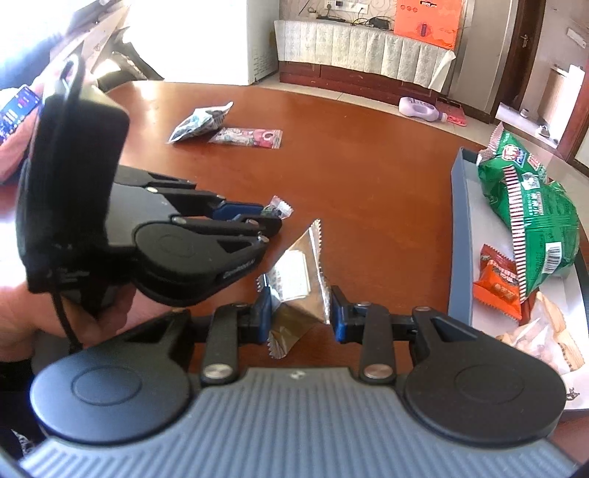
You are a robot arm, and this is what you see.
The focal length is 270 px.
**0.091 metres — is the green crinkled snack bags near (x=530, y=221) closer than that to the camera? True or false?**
false

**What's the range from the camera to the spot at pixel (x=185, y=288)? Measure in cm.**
11.4 centimetres

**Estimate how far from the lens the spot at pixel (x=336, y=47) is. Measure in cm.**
154.4 centimetres

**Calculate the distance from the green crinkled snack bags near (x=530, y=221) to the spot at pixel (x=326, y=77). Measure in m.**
1.902 metres

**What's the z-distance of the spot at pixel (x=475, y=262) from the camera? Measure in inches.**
8.8 inches

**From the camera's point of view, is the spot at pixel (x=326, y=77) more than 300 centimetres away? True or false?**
false

